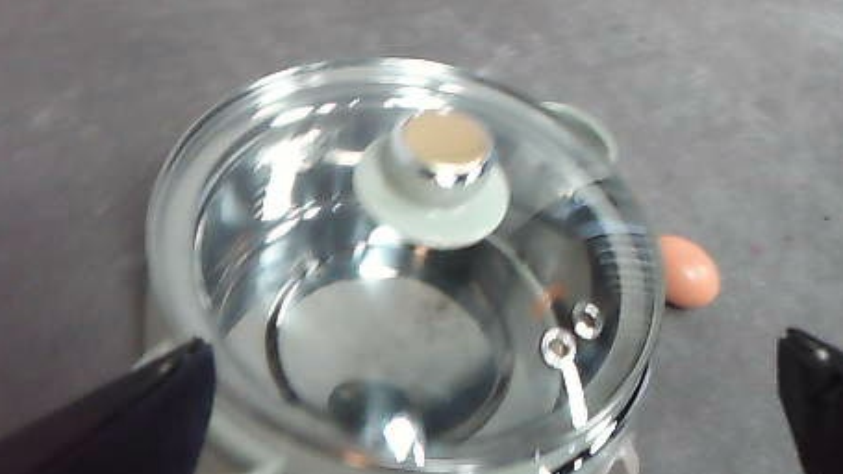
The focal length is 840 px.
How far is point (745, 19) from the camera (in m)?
0.894
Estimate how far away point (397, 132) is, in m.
0.355
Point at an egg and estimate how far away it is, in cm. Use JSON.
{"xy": [692, 273], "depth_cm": 56.8}
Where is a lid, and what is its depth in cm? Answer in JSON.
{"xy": [460, 315], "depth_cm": 51.3}
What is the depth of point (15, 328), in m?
0.454
